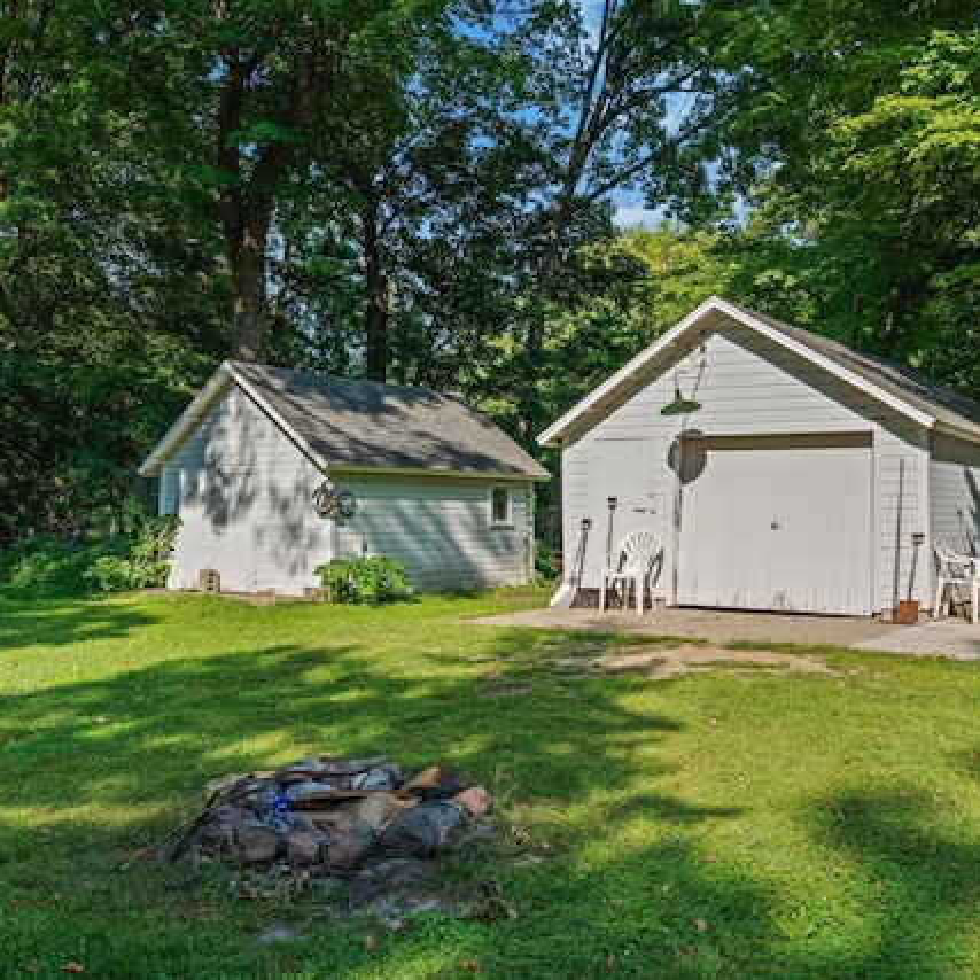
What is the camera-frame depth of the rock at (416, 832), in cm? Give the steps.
Edge pixels: (380, 831), (464, 831)
Real size parallel to the image plane ≈ 33.6 cm
Size in the image = 464 - 380 = 84 px
Focal length ≈ 930 px
Distance from the camera = focal length * real size / size in the image = 930 * 33.6 / 84 = 372.0 cm
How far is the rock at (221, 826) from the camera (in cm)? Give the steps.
Edge pixels: (238, 806), (202, 849)
Real size parallel to the image plane ≈ 22.4 cm
Size in the image = sqrt((238 - 202)^2 + (849 - 806)^2) = 56 px
Distance from the camera = focal length * real size / size in the image = 930 * 22.4 / 56 = 372.0 cm
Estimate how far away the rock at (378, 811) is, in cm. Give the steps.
Edge pixels: (347, 817), (417, 801)
Real size parallel to the image plane ≈ 30.1 cm
Size in the image = sqrt((417 - 347)^2 + (817 - 801)^2) = 72 px
Distance from the camera = focal length * real size / size in the image = 930 * 30.1 / 72 = 388.8 cm
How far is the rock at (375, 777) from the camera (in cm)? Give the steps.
Edge pixels: (350, 783), (401, 778)
Real size parallel to the image plane ≈ 23.9 cm
Size in the image = sqrt((401 - 350)^2 + (783 - 778)^2) = 51 px
Distance from the camera = focal length * real size / size in the image = 930 * 23.9 / 51 = 435.8 cm
